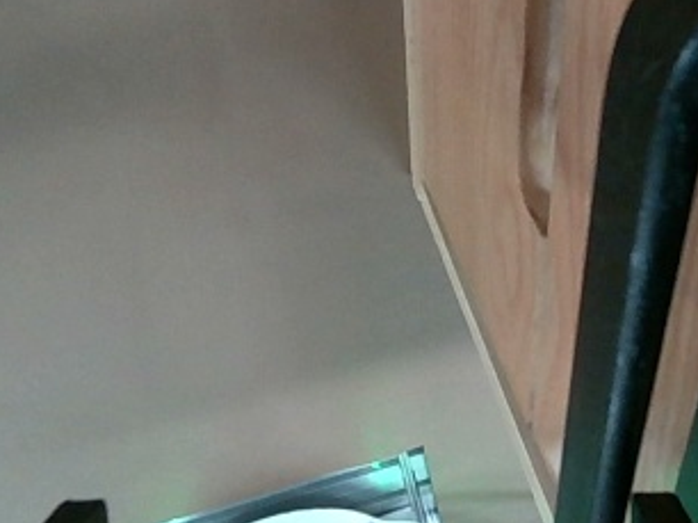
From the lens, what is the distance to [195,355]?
48.9 cm

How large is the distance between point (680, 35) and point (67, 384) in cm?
44.7

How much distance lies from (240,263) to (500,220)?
0.19 meters

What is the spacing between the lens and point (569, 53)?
0.661ft

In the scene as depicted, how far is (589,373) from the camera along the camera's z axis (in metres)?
0.13

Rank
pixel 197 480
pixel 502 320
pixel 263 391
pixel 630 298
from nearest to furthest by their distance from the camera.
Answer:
pixel 630 298 → pixel 502 320 → pixel 263 391 → pixel 197 480

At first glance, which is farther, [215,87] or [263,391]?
[263,391]

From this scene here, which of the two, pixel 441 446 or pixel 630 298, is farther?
pixel 441 446

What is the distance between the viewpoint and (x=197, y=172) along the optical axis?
409 millimetres

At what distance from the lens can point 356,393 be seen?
53.8cm

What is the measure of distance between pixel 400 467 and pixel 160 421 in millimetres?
167

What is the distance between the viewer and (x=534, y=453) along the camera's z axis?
0.997ft

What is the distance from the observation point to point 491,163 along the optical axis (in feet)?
0.95

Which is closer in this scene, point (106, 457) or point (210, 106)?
point (210, 106)

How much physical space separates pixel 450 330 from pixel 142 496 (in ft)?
0.71

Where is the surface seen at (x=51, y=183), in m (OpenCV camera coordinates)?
(-0.129, -0.035, 0.398)

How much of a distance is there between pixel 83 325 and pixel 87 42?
0.16 m

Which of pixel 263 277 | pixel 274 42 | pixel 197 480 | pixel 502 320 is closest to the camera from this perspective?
pixel 502 320

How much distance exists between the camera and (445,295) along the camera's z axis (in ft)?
1.62

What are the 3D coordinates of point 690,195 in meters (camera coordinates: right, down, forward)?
(0.039, -0.007, 0.097)

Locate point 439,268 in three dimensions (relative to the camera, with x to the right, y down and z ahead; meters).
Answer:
(0.049, 0.003, 0.480)

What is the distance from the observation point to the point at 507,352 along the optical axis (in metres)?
0.32

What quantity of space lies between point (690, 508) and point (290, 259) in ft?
0.98
